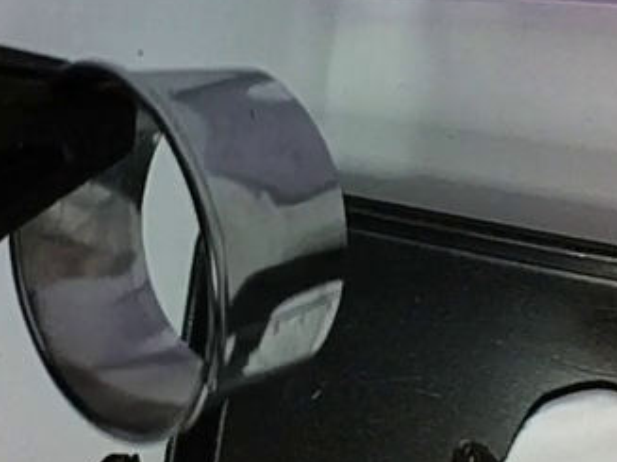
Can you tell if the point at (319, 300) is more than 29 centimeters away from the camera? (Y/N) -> N
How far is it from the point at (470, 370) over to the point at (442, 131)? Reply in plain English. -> I get 10.3 centimeters.
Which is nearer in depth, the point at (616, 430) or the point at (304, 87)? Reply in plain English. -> I'd say the point at (616, 430).
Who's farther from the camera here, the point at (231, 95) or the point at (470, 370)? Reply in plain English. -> The more distant is the point at (470, 370).
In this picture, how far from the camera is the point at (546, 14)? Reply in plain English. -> Roughly 24.7 centimeters from the viewpoint.
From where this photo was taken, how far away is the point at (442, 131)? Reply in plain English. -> 26.9 centimeters, roughly.
